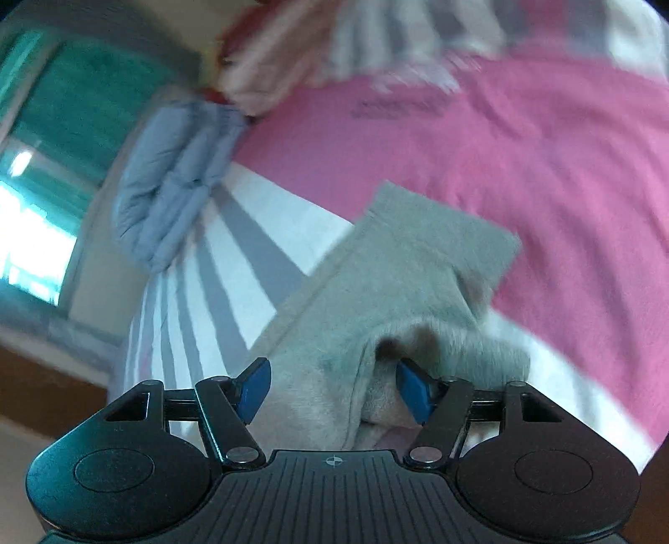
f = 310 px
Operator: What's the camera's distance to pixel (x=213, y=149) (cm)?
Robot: 77.6
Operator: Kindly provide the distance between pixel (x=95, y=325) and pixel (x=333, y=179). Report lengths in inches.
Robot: 79.3
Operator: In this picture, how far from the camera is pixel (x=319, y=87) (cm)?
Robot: 53.1
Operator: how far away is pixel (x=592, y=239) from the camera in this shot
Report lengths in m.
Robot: 0.130
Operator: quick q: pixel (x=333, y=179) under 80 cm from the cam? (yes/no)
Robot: Yes.
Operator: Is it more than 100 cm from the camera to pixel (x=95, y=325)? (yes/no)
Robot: Yes.
